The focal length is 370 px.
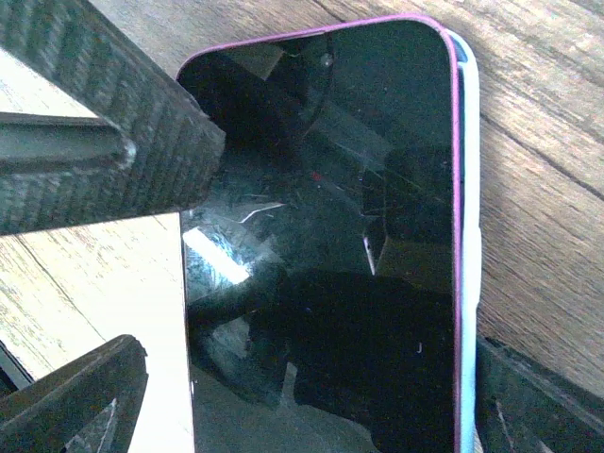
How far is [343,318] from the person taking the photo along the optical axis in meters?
0.088

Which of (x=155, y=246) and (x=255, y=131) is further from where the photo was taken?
(x=155, y=246)

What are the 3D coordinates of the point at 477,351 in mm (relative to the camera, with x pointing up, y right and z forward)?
(-30, 43, 89)

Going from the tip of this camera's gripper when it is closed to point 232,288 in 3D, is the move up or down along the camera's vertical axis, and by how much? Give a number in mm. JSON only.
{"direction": "up", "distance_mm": 18}

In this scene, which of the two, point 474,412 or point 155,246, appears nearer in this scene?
point 474,412

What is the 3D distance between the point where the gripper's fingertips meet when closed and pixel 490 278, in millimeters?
52

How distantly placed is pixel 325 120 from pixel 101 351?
0.072 meters

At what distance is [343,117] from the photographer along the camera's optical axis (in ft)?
0.277

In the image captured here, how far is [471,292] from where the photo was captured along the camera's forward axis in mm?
82

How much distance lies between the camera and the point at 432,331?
8.1 centimetres

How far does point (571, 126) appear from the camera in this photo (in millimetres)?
88

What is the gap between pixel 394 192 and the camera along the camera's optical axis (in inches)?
3.23

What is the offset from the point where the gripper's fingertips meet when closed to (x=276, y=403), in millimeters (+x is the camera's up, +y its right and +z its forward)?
(-12, -8, 1)

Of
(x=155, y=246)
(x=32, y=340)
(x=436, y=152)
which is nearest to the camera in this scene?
(x=436, y=152)

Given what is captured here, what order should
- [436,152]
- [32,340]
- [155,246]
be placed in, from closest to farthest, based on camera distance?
1. [436,152]
2. [155,246]
3. [32,340]

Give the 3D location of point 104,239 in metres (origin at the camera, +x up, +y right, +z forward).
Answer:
(-0.005, -0.073, 0.136)

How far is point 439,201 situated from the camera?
0.079m

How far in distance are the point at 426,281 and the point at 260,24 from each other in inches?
3.53

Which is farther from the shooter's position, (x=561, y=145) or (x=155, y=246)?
(x=155, y=246)

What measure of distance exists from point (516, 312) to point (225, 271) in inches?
3.01

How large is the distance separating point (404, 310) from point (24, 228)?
73mm

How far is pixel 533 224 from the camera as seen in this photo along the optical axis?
0.092 m

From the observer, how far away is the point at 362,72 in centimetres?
8.3

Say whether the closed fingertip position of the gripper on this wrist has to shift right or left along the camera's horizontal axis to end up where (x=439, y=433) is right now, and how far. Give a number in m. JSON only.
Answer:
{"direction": "right", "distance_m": 0.030}

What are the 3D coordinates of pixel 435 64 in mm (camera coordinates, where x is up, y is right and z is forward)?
(34, 29, 78)

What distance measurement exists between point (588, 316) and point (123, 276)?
143 mm

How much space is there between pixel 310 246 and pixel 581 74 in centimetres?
7.6
